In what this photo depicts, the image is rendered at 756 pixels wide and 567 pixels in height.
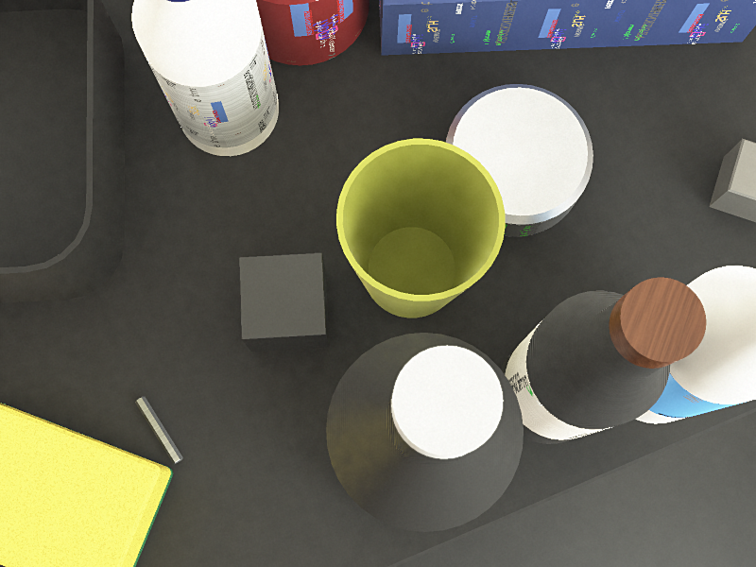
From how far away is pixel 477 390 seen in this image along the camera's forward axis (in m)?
0.271

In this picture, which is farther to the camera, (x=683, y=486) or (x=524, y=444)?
(x=683, y=486)

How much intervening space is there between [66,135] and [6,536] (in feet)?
0.774

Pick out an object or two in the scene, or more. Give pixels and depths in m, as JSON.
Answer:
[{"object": "can", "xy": [527, 152], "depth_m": 0.567}]

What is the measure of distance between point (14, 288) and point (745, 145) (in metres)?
0.419

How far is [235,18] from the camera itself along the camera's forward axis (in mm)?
476

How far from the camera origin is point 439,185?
528 millimetres

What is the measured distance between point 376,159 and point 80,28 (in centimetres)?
24.3

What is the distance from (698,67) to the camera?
2.023ft

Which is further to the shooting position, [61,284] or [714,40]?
[714,40]

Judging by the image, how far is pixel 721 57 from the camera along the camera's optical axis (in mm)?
618

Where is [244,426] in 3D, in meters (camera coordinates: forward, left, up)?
(0.567, 0.076, -0.081)

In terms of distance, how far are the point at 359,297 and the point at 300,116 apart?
118 millimetres

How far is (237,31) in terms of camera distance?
48.0 centimetres

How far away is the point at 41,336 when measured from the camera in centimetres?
57.7

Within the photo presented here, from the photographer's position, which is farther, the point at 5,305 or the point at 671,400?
the point at 5,305

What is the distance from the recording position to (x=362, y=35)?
619 millimetres

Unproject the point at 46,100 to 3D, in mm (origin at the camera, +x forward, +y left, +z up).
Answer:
(605, 201, 111)
